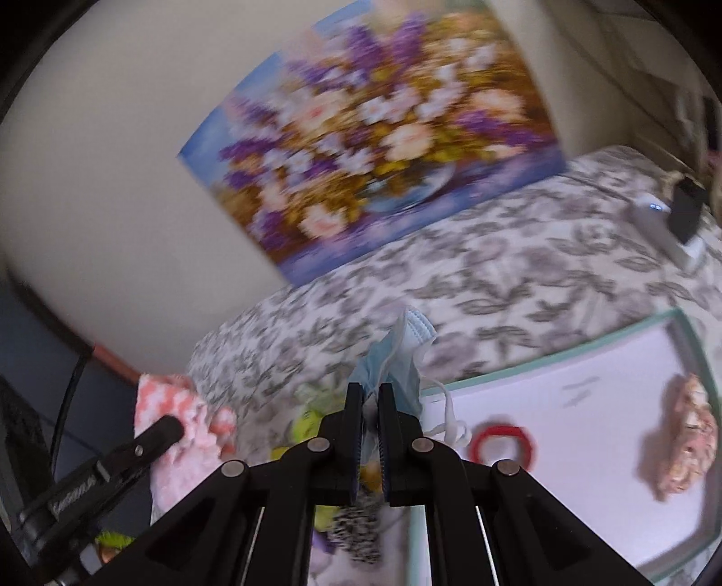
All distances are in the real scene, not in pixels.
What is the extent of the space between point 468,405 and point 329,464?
213 millimetres

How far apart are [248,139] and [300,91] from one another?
0.122 m

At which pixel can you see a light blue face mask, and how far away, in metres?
[397, 360], 0.133 metres

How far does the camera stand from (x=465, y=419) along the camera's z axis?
0.805 ft

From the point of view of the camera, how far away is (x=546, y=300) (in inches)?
10.27

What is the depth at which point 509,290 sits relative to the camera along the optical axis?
29.7 centimetres

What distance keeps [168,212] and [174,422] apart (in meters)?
0.601

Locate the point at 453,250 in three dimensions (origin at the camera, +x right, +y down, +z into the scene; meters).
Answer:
(0.129, -0.099, 0.385)

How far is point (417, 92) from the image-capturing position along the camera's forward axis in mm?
299

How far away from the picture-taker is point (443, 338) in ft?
1.040

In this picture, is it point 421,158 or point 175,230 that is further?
point 175,230

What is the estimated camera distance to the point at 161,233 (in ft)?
1.787

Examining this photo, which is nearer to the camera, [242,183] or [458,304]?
[458,304]

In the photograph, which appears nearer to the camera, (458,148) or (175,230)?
(458,148)

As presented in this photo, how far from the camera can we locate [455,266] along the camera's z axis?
367 millimetres

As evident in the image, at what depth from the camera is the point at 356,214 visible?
459mm

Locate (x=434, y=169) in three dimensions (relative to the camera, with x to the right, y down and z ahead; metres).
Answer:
(0.109, -0.234, 0.385)

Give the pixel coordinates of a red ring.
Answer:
[505, 444]

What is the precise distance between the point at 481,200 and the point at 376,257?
8.30 inches
